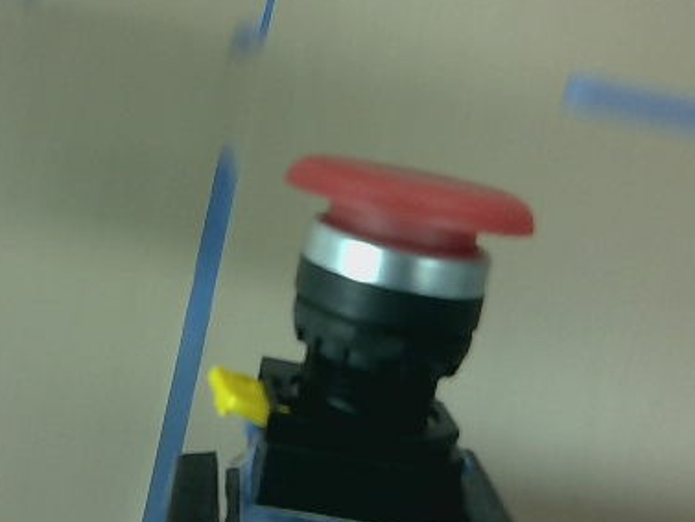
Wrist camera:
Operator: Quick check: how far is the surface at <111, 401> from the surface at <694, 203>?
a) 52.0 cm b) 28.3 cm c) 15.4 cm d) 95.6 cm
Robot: b) 28.3 cm
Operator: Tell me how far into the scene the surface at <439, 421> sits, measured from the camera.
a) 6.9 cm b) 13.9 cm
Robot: b) 13.9 cm
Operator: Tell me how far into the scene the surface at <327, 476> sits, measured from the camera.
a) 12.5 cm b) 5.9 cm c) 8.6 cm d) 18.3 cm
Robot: a) 12.5 cm
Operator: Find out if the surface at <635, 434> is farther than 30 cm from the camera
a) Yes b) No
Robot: a) Yes
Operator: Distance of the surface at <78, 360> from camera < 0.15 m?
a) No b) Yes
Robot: a) No
